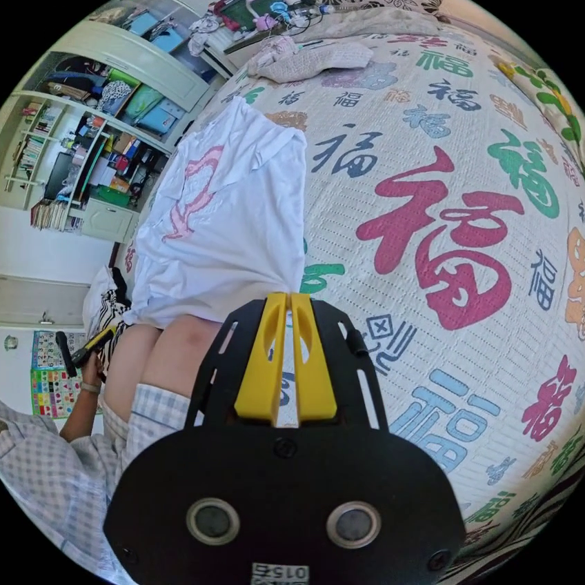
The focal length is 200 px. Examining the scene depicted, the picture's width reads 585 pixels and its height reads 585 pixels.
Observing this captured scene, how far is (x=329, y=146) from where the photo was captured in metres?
0.25

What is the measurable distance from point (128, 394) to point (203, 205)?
40.7 cm

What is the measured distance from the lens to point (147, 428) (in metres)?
0.16

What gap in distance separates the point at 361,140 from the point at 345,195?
0.347 ft

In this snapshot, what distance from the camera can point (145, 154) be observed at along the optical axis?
1298 mm

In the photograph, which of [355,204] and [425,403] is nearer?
[425,403]

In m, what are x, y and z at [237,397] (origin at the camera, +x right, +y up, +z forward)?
(-0.019, -0.037, 0.061)

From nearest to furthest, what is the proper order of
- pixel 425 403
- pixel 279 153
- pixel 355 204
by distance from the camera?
1. pixel 425 403
2. pixel 355 204
3. pixel 279 153

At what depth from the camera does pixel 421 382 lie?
171 mm

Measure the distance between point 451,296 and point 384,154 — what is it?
20.4 centimetres

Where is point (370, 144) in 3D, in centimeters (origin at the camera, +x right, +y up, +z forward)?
(11.4, 21.5, 22.4)

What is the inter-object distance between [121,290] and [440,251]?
0.87m

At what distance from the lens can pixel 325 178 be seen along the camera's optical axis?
24.8 cm

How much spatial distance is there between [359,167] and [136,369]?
512 millimetres

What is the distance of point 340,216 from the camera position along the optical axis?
0.765 ft

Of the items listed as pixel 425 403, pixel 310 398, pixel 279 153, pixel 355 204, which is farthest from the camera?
pixel 279 153

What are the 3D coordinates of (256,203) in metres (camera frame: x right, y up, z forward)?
(-0.056, 0.142, 0.291)

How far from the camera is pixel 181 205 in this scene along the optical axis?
39.6 cm

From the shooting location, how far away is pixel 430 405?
163mm

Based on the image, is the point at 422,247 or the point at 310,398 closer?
the point at 310,398

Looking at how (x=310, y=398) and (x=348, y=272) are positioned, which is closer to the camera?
(x=310, y=398)

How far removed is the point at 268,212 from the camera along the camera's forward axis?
0.28 metres

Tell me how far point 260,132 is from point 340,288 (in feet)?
1.18
